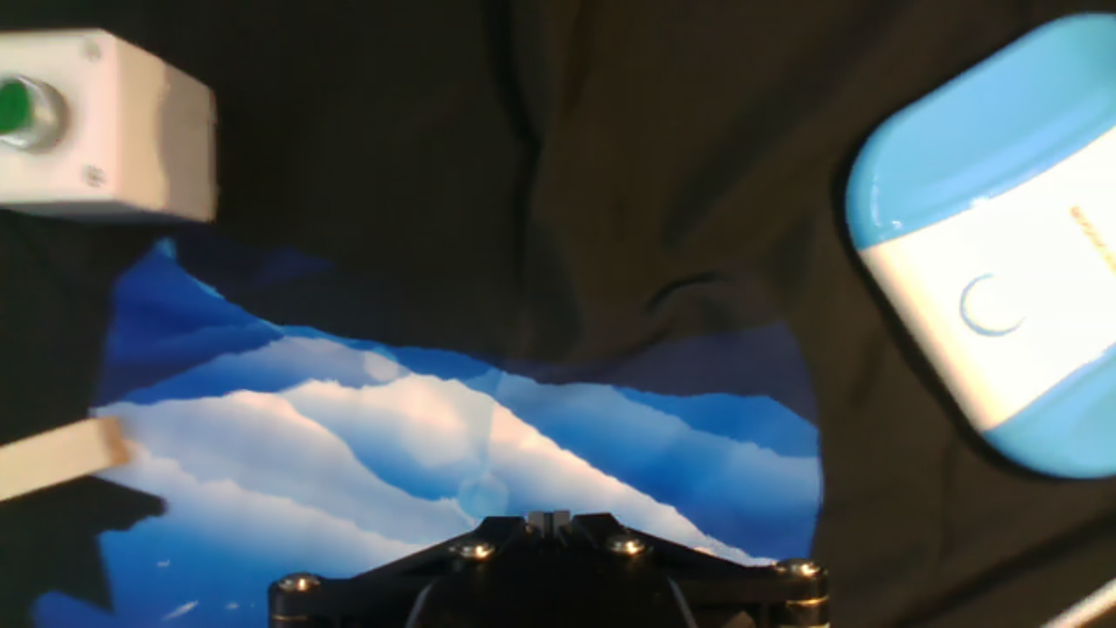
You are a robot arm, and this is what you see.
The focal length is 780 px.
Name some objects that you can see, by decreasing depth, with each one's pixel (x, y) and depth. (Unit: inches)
- white stick: [84, 447]; 15.4 in
- blue mountain print sheet: [271, 450]; 15.3 in
- white push button box: [95, 124]; 12.9 in
- blue and white case: [984, 210]; 12.5 in

